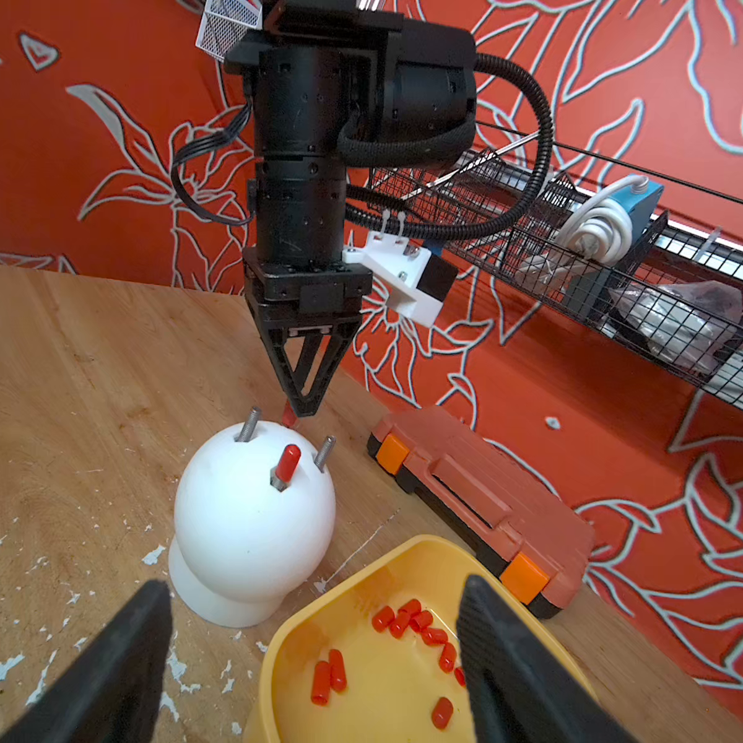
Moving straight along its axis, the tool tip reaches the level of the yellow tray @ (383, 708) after 99 mm.
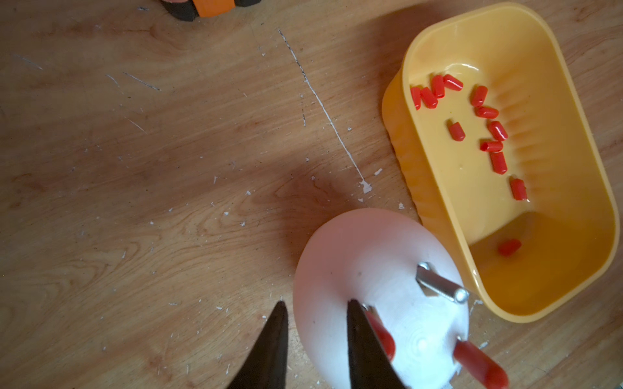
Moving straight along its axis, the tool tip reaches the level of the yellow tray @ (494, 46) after 201 mm.
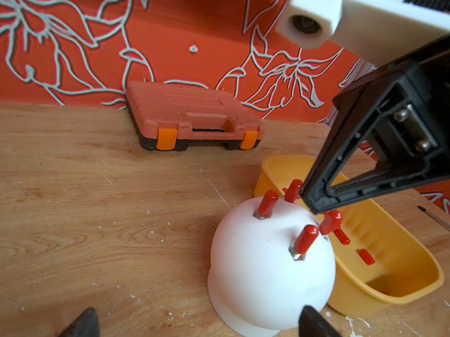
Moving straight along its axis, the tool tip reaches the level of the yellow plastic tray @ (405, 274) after 174 mm.
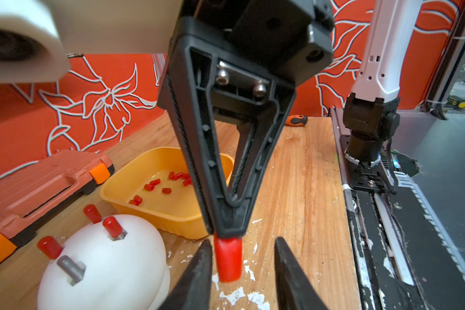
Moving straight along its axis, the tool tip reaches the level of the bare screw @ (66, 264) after 31 mm.
